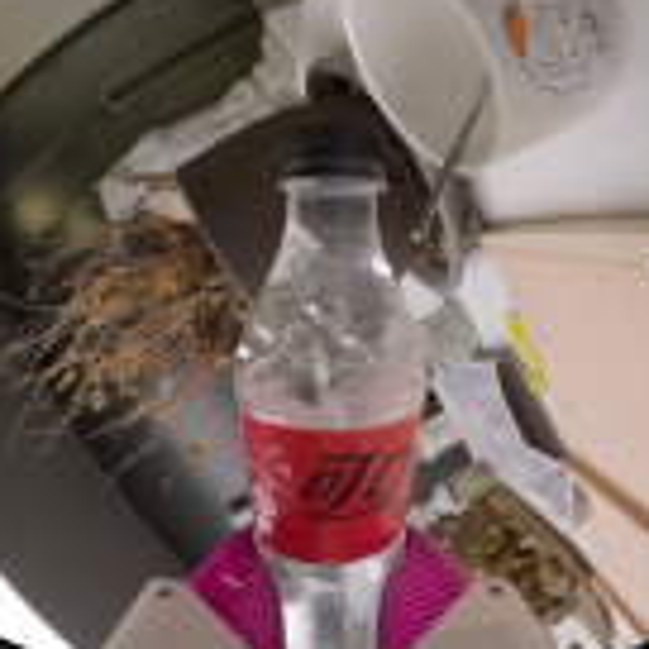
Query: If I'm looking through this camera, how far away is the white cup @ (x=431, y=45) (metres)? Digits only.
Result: 0.15
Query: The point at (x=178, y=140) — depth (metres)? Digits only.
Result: 1.86
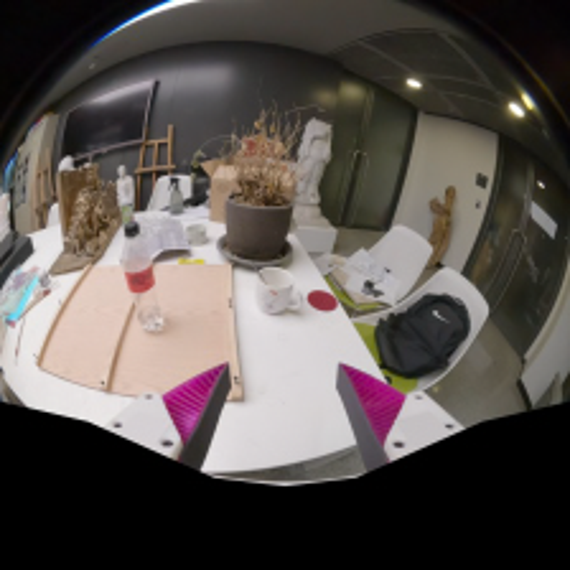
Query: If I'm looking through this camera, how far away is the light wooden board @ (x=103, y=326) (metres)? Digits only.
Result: 0.39
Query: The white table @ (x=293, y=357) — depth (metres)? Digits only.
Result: 0.46
